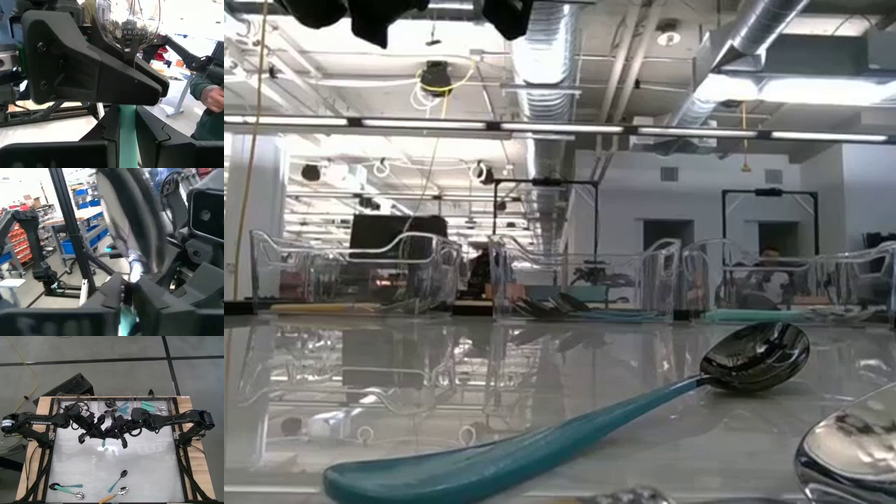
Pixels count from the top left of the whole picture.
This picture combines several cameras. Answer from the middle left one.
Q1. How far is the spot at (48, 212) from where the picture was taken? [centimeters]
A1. The camera is 387.3 centimeters from the spot at (48, 212).

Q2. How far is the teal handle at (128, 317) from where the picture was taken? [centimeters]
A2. The camera is 9.8 centimeters from the teal handle at (128, 317).

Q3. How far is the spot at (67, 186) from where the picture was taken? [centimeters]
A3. The camera is 49.2 centimeters from the spot at (67, 186).

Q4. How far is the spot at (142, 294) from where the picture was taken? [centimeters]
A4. The camera is 7.8 centimeters from the spot at (142, 294).

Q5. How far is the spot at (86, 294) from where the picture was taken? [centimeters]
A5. The camera is 60.8 centimeters from the spot at (86, 294).

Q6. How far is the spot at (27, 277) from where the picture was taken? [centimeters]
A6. The camera is 291.2 centimeters from the spot at (27, 277).

